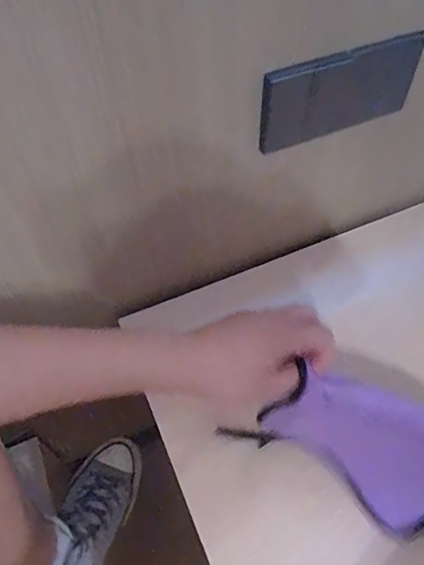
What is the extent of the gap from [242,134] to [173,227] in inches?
4.93

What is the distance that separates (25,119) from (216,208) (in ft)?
0.728

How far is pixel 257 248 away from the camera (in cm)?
61.1

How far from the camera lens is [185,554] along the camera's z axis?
90.2cm

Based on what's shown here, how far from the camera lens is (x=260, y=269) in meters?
0.626

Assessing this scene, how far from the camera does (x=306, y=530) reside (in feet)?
1.543

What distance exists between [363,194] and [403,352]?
198 mm

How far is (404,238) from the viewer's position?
623mm

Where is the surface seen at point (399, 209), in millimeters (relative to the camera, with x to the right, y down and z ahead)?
(250, -97, 643)

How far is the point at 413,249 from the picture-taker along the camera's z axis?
61.8cm

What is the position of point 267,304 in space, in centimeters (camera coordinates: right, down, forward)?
(6.7, 2.6, 59.0)

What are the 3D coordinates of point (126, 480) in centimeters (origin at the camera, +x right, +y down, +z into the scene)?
(-12.0, 27.8, 69.5)

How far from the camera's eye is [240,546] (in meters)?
0.472

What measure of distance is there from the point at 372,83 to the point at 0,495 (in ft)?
1.624

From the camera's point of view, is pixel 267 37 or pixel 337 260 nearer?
pixel 267 37

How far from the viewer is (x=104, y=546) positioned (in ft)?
2.050

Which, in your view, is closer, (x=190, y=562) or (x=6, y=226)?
(x=6, y=226)

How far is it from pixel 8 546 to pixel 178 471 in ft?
0.536

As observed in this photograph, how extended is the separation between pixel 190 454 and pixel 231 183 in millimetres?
286

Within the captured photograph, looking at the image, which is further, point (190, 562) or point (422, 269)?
point (190, 562)

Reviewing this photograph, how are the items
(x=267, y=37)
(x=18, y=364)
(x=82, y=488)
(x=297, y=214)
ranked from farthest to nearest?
(x=82, y=488) → (x=297, y=214) → (x=267, y=37) → (x=18, y=364)

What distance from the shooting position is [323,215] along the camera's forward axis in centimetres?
60.8

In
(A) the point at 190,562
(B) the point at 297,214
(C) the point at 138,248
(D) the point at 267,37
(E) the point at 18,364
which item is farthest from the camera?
(A) the point at 190,562
